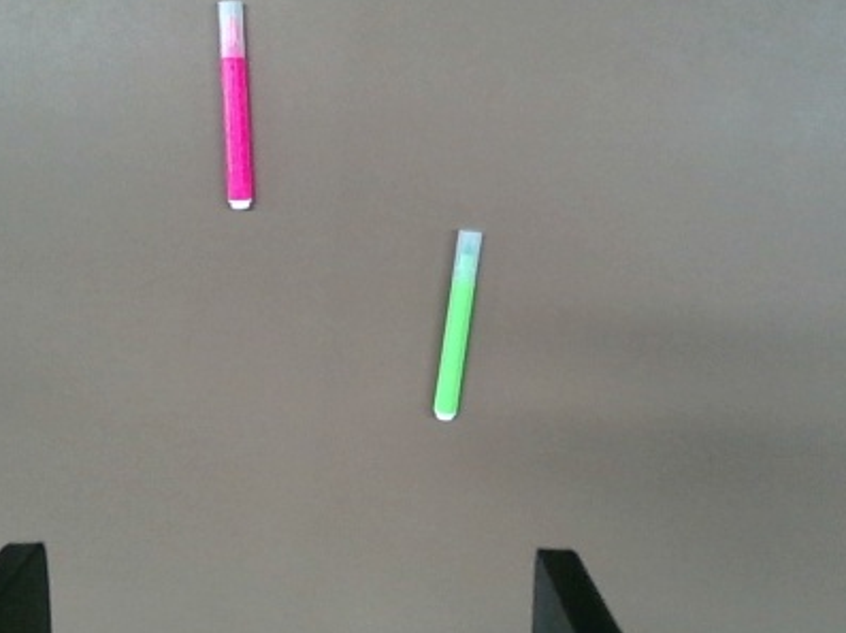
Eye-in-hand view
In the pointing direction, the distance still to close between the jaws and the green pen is 39 cm.
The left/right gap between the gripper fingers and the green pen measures 8 cm right.
